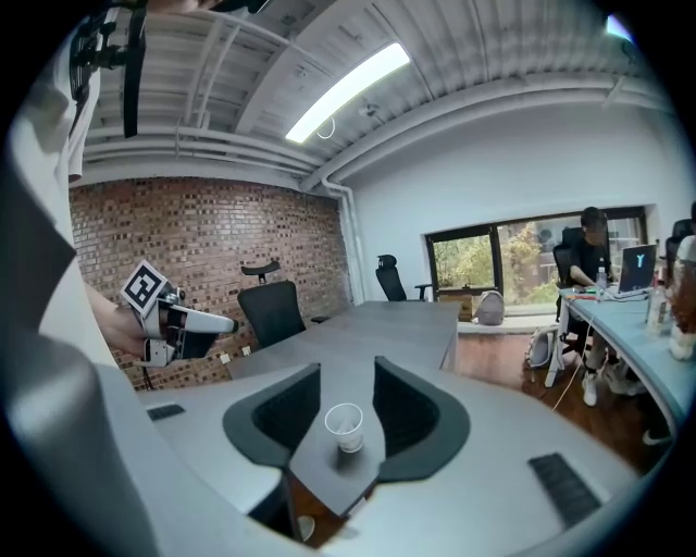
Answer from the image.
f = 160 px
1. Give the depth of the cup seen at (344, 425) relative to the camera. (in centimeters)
About 27.0 centimeters.
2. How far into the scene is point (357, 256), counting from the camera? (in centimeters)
About 247.2 centimeters.
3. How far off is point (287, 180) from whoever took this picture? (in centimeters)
About 209.7 centimeters.
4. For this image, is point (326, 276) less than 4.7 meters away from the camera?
Yes.
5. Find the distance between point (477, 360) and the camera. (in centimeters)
About 123.4 centimeters.
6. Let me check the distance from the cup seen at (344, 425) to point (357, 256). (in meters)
About 2.295 meters.
